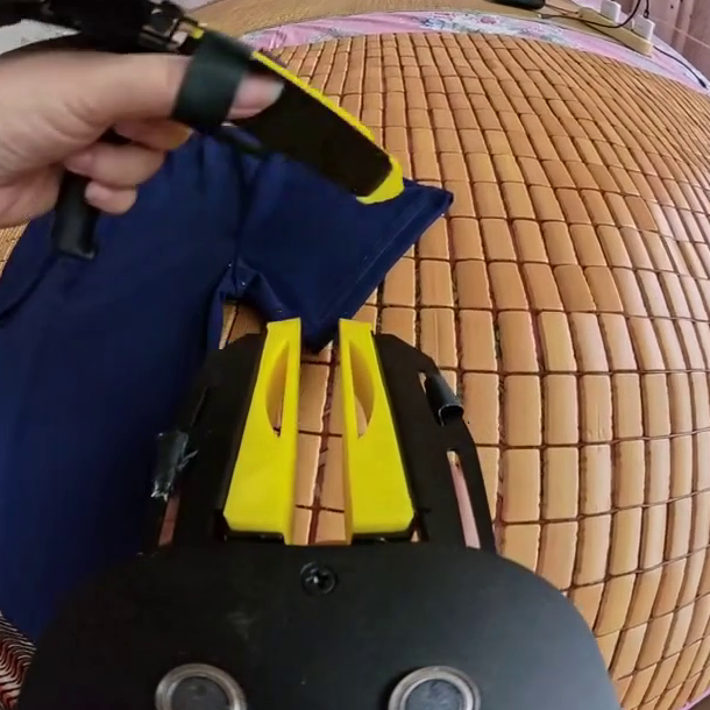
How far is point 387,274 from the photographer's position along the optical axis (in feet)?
0.669

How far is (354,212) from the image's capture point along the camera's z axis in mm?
218

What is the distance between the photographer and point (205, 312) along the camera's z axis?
208 mm

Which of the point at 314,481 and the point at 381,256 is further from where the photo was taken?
the point at 381,256

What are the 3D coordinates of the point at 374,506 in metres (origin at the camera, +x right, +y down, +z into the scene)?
(0.004, 0.031, 0.064)

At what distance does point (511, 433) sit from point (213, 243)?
0.794 ft

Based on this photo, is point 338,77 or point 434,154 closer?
point 434,154

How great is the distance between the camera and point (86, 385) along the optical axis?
0.652 feet

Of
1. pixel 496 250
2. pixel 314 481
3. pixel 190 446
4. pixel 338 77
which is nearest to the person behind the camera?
pixel 190 446

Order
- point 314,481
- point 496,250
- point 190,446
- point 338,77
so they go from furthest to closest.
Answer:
point 338,77 > point 496,250 > point 314,481 > point 190,446

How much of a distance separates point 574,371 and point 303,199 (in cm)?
22.0

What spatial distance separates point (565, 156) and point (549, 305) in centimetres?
16.7

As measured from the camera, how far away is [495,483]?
155 mm

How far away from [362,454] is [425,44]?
54.6cm

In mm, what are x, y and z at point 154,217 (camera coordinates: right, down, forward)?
(-190, -128, 253)

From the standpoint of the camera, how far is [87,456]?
0.178 metres

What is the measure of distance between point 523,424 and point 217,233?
0.823 ft

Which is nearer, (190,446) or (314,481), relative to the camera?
(190,446)

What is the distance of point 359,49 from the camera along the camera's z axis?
0.344 metres

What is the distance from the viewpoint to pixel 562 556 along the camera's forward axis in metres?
0.136

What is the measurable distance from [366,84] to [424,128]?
12.1 cm

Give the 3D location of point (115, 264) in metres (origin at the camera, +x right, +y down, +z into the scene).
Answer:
(-0.219, -0.079, 0.240)

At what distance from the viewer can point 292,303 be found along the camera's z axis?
0.645ft
